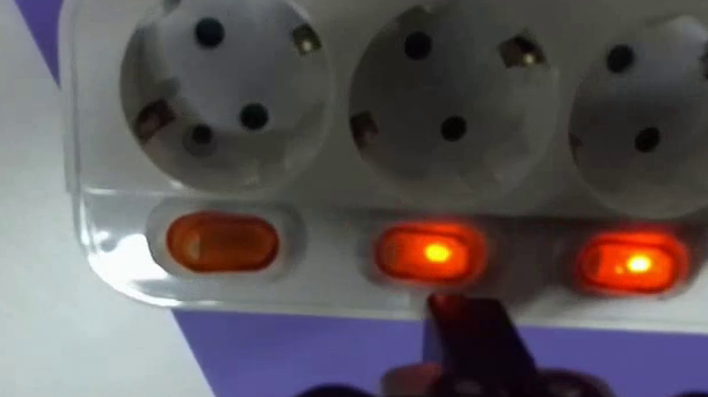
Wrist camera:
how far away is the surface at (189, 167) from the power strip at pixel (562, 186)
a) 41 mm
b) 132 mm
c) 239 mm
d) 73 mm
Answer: d) 73 mm
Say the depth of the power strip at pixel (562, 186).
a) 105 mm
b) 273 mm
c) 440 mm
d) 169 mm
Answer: d) 169 mm
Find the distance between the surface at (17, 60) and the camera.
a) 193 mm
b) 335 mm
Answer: a) 193 mm
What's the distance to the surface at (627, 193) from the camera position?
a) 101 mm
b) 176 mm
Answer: b) 176 mm
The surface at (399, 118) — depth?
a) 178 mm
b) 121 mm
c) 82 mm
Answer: a) 178 mm
